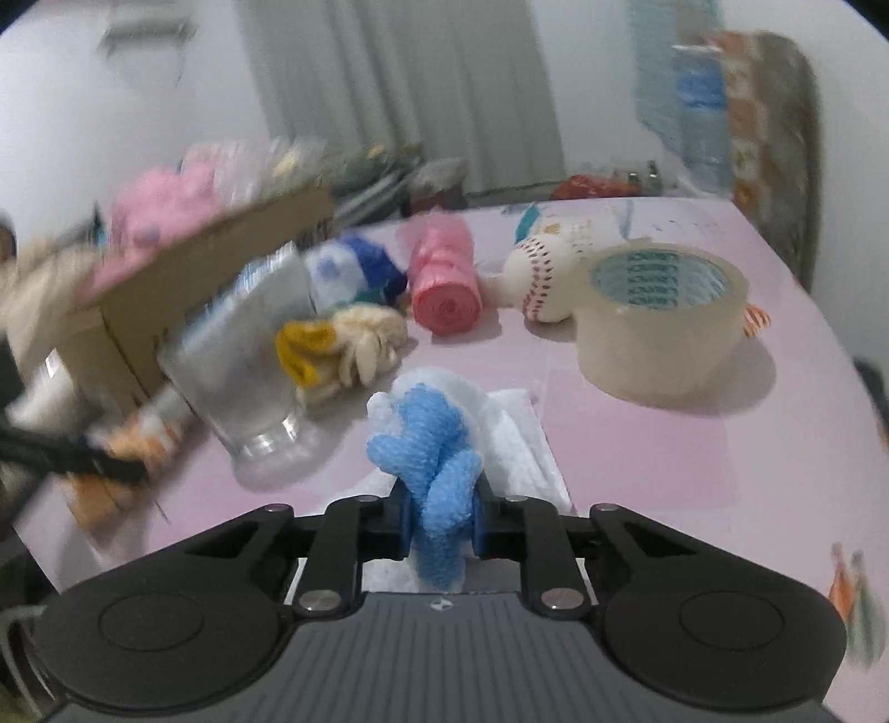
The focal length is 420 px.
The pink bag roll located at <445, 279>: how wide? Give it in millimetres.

about 46 mm

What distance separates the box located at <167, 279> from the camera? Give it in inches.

about 10.2 in

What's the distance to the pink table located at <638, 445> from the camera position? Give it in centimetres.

about 16.3 cm

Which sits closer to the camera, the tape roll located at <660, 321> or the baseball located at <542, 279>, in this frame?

the tape roll

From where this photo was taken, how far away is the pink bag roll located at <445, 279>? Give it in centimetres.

about 26.0 cm

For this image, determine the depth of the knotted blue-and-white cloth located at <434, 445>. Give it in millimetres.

about 128 mm

